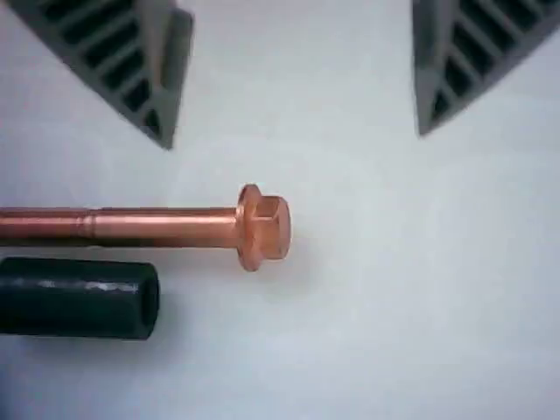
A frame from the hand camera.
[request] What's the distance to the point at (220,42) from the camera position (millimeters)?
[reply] 198mm
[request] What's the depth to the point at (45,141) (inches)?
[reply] 8.3in
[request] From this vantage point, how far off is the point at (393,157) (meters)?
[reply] 0.220m
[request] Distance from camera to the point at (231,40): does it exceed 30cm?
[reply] no
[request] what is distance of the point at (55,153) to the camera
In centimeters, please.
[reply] 21.4cm
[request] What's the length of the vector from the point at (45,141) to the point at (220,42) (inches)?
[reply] 4.2in
